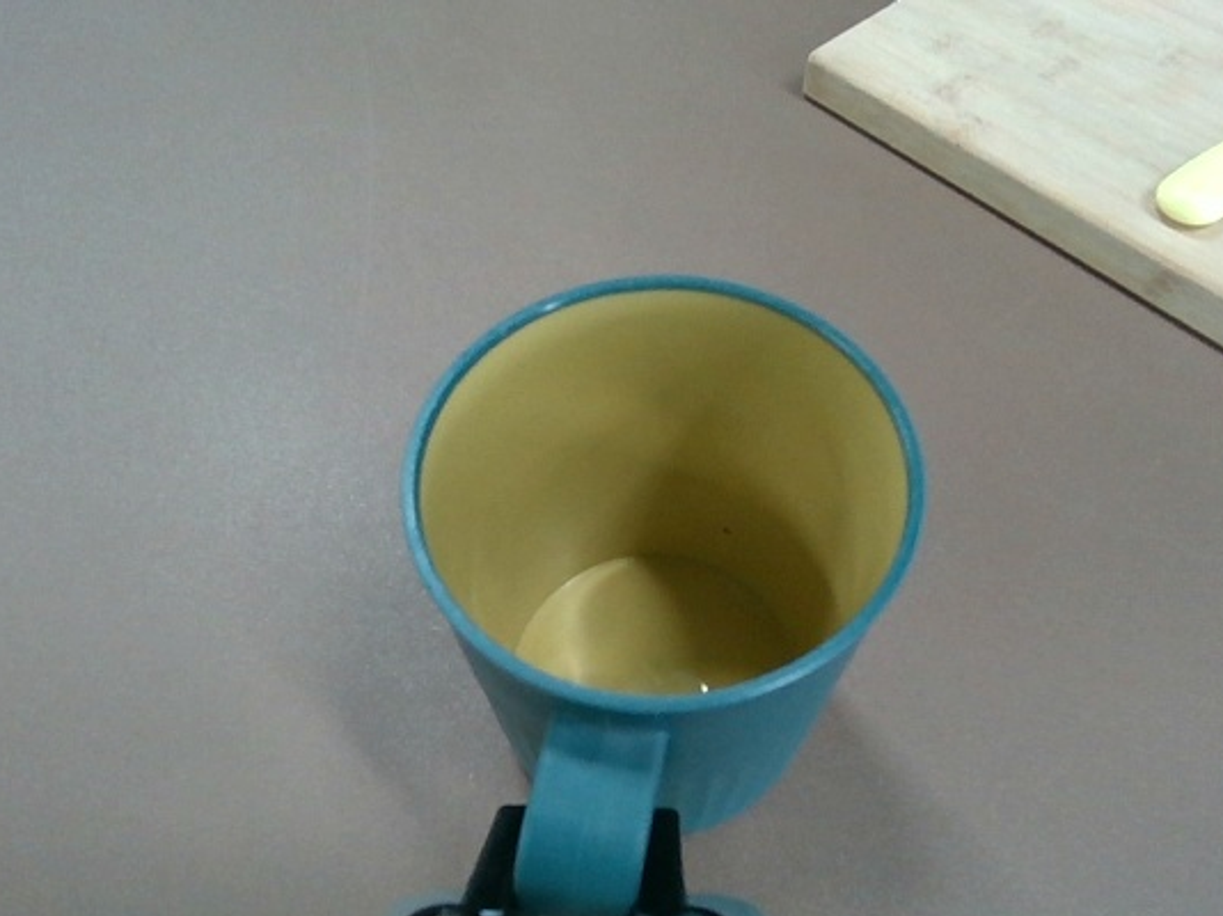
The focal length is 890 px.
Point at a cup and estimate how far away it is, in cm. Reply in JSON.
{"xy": [669, 527], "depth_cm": 22.2}
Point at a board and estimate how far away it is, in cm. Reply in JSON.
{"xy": [1045, 129], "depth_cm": 31.0}
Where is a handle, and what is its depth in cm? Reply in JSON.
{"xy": [589, 814], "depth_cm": 12.6}
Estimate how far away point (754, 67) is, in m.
0.353
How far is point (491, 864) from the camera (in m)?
0.140
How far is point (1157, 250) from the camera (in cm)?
28.1
